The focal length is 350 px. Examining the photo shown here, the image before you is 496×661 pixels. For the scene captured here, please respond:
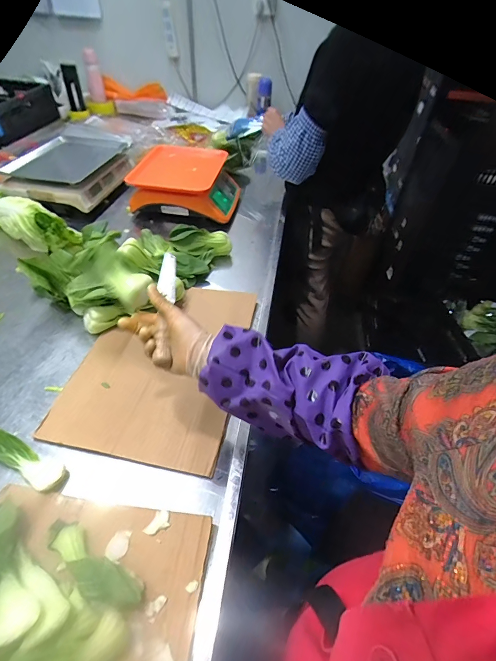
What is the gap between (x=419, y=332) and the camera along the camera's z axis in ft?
3.98

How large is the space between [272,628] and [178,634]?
2.440ft

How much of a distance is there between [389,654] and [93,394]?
0.53 metres

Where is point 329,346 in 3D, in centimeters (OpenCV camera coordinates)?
(33.1, 6.5, 141.1)

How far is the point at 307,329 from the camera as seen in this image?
1.33 metres

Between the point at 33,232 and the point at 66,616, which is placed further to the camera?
the point at 33,232

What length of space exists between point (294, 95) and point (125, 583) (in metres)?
1.57

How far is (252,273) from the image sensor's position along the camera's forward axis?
2.924ft

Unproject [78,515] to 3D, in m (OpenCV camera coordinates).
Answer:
(-0.221, 0.242, 0.453)

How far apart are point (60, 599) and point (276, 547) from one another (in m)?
0.91

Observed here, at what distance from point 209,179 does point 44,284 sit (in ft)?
1.57

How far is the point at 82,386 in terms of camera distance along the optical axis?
1.942ft

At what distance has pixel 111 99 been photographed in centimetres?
154.3

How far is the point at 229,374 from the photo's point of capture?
403 mm

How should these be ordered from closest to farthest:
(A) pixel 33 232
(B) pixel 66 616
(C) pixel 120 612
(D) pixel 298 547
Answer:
(B) pixel 66 616, (C) pixel 120 612, (A) pixel 33 232, (D) pixel 298 547

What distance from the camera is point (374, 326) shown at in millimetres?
1581

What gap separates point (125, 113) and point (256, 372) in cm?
162.1

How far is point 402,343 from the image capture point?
1262 millimetres

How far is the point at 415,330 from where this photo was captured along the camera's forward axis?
1222mm

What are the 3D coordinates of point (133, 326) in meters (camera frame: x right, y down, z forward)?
(-0.155, -0.006, 0.474)

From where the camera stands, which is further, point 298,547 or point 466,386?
point 298,547

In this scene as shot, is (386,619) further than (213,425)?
No

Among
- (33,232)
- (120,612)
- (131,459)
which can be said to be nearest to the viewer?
(120,612)
